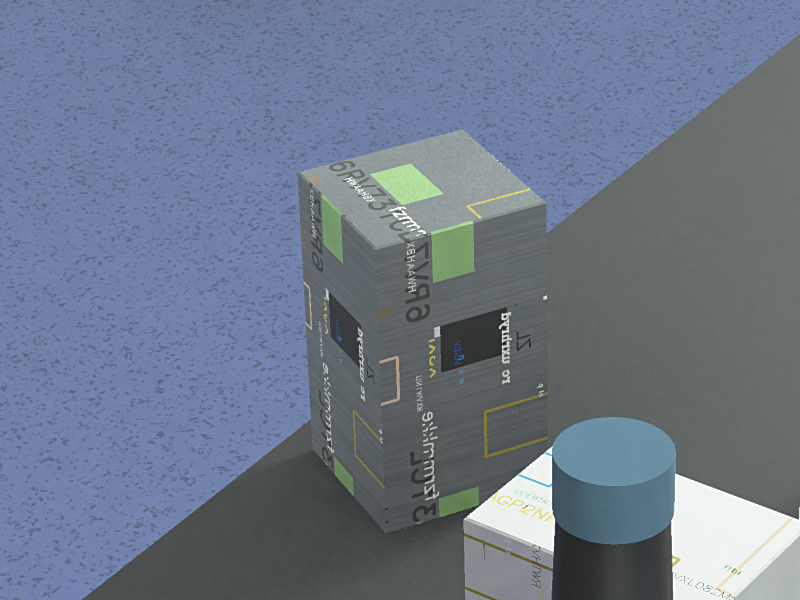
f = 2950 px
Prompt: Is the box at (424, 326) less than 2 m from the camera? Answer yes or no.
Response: Yes.

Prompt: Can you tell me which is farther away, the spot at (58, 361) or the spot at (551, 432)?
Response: the spot at (58, 361)

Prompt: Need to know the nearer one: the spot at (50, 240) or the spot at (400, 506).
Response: Closer: the spot at (400, 506)

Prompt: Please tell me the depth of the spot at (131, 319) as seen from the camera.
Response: 2.97 m or so.

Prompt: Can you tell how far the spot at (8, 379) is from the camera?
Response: I'd estimate 2.88 m.

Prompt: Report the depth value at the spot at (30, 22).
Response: 3.57 m.

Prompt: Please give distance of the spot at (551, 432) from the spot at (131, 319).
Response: It comes to 1.74 m.

